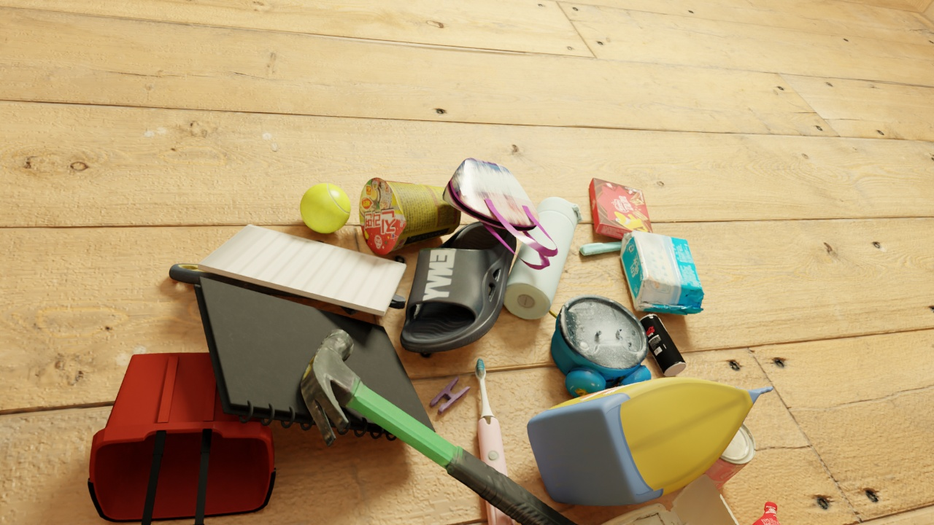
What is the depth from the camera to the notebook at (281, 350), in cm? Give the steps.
Edge pixels: (201, 278), (431, 426)
Physical size parallel to the image plane: about 27.1 cm
Size in pixels = sqrt((431 - 201)^2 + (426 - 278)^2) = 274 px
Focal length: about 670 px
Distance = focal length * physical size / size in pixels = 670 * 27.1 / 274 = 66.3 cm
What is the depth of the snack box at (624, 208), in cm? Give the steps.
Edge pixels: (590, 208), (647, 208)
Physical size parallel to the image plane: about 8.9 cm
Size in pixels = 647 - 590 = 57 px
Distance = focal length * physical size / size in pixels = 670 * 8.9 / 57 = 104.6 cm
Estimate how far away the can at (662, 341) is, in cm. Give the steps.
Edge pixels: (644, 316), (677, 374)
Physical size parallel to the image plane: about 8.8 cm
Size in pixels = sqrt((677 - 644)^2 + (374 - 316)^2) = 67 px
Distance = focal length * physical size / size in pixels = 670 * 8.8 / 67 = 88.0 cm
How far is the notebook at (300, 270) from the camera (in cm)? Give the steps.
Edge pixels: (220, 246), (397, 291)
Physical size parallel to the image plane: about 21.6 cm
Size in pixels = sqrt((397 - 220)^2 + (291 - 246)^2) = 183 px
Distance = focal length * physical size / size in pixels = 670 * 21.6 / 183 = 79.1 cm
